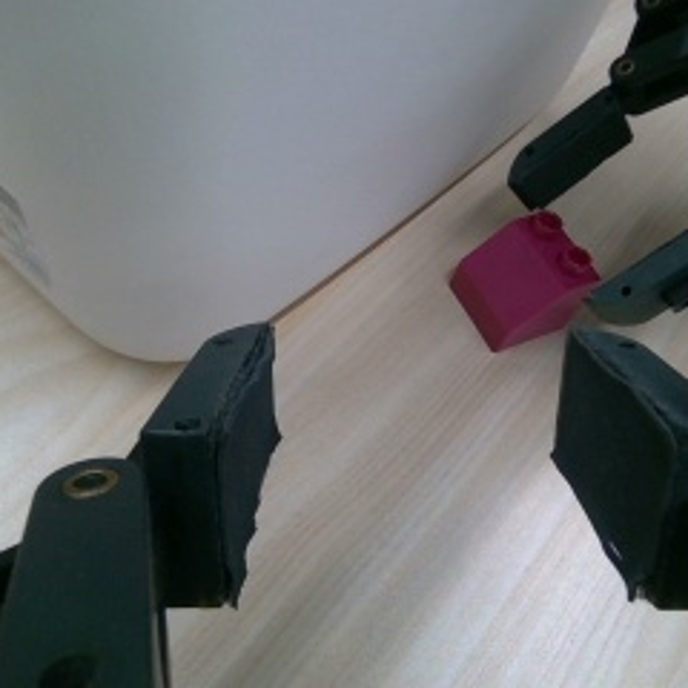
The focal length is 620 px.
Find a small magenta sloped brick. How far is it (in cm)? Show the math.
Pixel: (526, 279)
Edges: (473, 317), (578, 247)
Size in the image = √((578 − 473)² + (317 − 247)²) = 126 px
Actual size ≈ 4.1 cm
Depth = focal length × actual size ÷ size in the image = 620 × 4.1 ÷ 126 = 20.2 cm
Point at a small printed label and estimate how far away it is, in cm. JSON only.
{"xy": [1, 207], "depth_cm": 14.4}
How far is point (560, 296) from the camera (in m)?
0.195
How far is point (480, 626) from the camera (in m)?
0.164
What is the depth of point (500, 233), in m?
0.206
